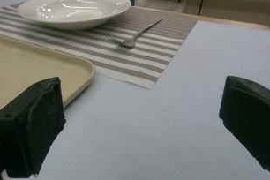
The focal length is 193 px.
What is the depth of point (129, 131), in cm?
17.7
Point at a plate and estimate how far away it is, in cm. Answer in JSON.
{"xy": [75, 6], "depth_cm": 43.4}
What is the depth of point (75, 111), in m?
0.196
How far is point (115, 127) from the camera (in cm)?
18.0
